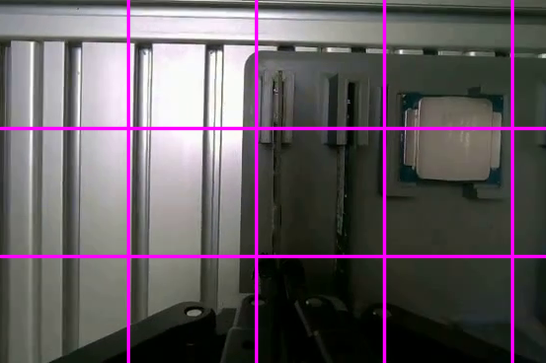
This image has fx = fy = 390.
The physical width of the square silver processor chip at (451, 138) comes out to 5.0 centimetres.
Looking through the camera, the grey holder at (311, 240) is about 20.7 centimetres away.
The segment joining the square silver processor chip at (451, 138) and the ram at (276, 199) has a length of 9.3 centimetres.
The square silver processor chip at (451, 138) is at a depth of 19.3 centimetres.
